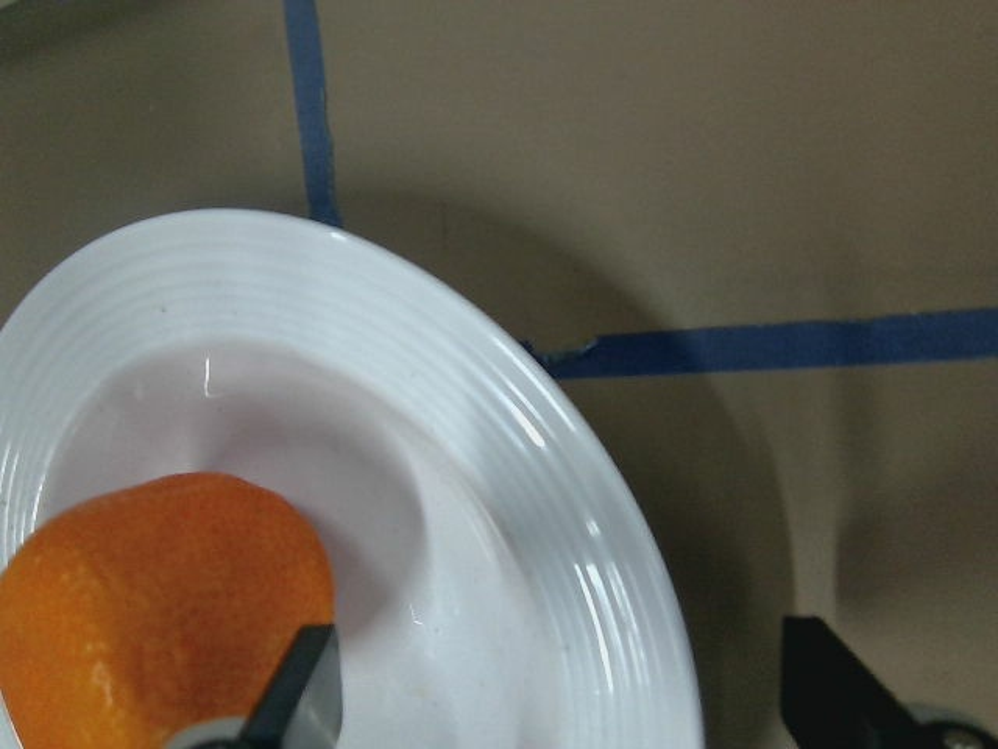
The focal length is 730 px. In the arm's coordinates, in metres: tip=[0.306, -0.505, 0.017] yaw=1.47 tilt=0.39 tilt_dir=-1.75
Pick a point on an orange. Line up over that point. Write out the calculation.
Orange: pixel (153, 604)
Where the gripper would land: (555, 635)
Error right in the picture: about -0.073 m
Error up in the picture: about 0.013 m
Picture right, in the arm's axes = (cos(yaw), sin(yaw)) = (cos(1.47), sin(1.47)) = (0.101, 0.995)
Picture up, in the arm's axes = (-sin(yaw), cos(yaw)) = (-0.995, 0.101)
Move = error right * picture right + error up * picture up = -0.073 * (0.101, 0.995) + 0.013 * (-0.995, 0.101) = (-0.020, -0.071) m
Goal = tip + move = (0.306, -0.505) + (-0.020, -0.071) = (0.286, -0.576) m
Length of the move = sqrt((-0.020)^2 + (-0.071)^2) = 0.074 m
Lined up already (within 0.02 m)? 0.074 >= 0.02, so no
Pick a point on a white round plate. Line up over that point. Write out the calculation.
White round plate: pixel (268, 350)
Where the gripper would land: (555, 635)
Error right in the picture: about -0.069 m
Error up in the picture: about 0.063 m
Picture right, in the arm's axes = (cos(yaw), sin(yaw)) = (cos(1.47), sin(1.47)) = (0.101, 0.995)
Picture up, in the arm's axes = (-sin(yaw), cos(yaw)) = (-0.995, 0.101)
Move = error right * picture right + error up * picture up = -0.069 * (0.101, 0.995) + 0.063 * (-0.995, 0.101) = (-0.070, -0.062) m
Goal = tip + move = (0.306, -0.505) + (-0.070, -0.062) = (0.236, -0.567) m
Length of the move = sqrt((-0.070)^2 + (-0.062)^2) = 0.094 m
Lined up already (within 0.02 m)? 0.094 >= 0.02, so no
